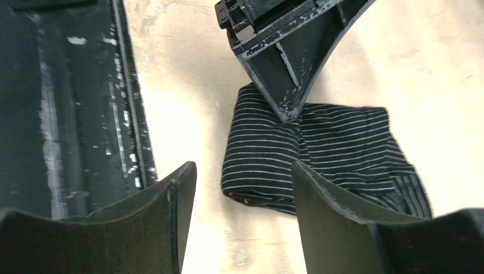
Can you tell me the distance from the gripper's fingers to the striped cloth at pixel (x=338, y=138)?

102 millimeters

